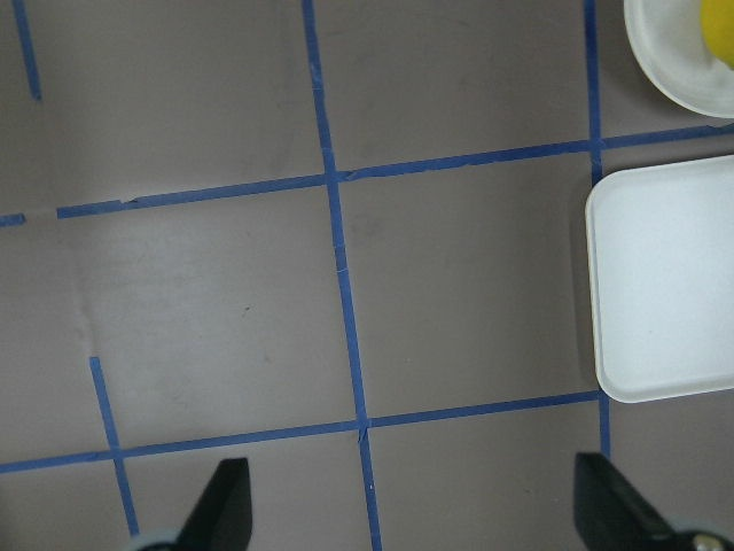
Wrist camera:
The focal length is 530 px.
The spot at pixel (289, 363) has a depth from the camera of 51.3cm.
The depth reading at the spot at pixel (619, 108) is 47.1cm.
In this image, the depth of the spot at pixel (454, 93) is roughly 46.7cm.
